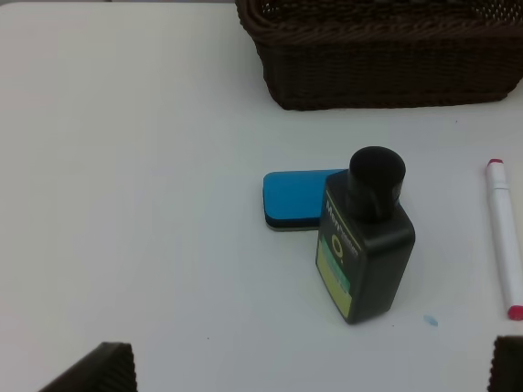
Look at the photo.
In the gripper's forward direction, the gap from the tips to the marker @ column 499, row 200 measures 32.8 cm.
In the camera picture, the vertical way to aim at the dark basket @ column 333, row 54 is up.
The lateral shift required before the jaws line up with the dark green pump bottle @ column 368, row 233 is 4.0 cm to the right.
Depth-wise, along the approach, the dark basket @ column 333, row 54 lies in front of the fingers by 37.2 cm.
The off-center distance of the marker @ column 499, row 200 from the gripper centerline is 16.6 cm to the right.
